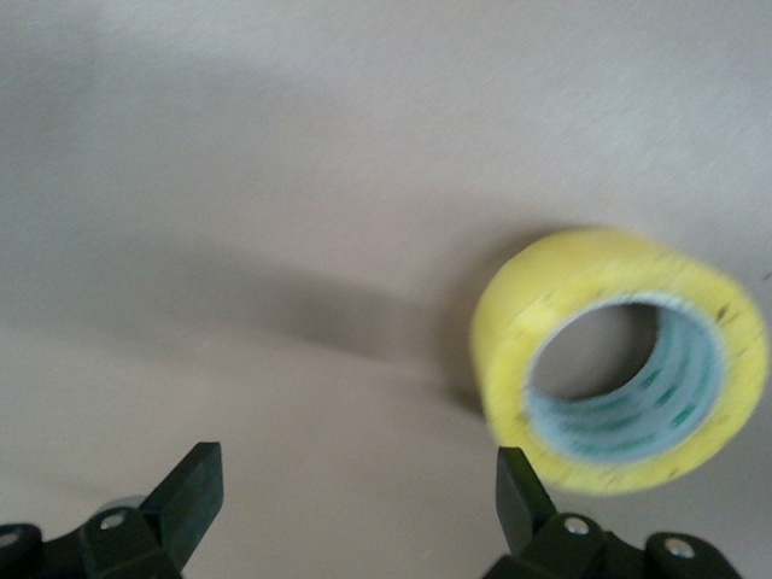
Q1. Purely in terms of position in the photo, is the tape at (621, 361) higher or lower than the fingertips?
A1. higher

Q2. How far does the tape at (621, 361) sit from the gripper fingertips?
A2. 14.3cm

